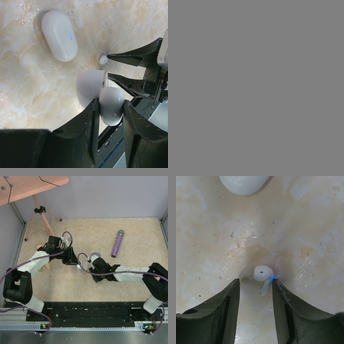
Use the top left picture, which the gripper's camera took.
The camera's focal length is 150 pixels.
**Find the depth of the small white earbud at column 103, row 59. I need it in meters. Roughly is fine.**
~0.29m

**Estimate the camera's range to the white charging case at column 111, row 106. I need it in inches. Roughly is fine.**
~5in

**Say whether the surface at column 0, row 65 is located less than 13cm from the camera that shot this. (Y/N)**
N

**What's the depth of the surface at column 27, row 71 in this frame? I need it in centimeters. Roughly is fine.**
~21cm

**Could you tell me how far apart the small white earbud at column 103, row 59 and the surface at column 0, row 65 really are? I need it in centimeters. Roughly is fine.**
~16cm

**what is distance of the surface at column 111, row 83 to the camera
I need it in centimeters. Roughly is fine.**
~33cm

